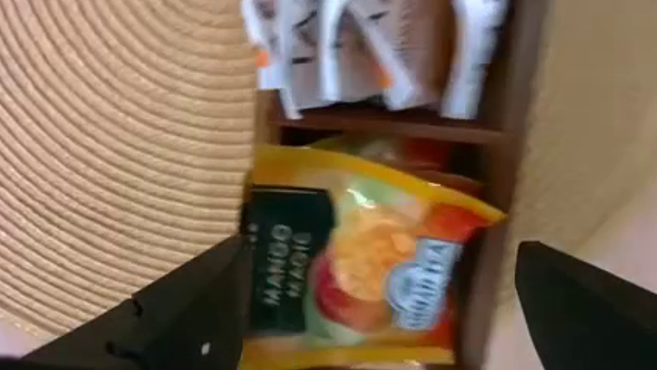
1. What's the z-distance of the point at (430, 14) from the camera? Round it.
I'd say 12 cm.
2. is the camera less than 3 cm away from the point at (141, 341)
No.
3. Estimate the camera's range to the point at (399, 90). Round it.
Depth: 13 cm.
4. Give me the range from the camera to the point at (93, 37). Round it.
Close to 19 cm.
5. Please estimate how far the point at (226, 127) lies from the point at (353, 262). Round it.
Just about 9 cm.
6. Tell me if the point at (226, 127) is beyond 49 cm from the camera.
No.
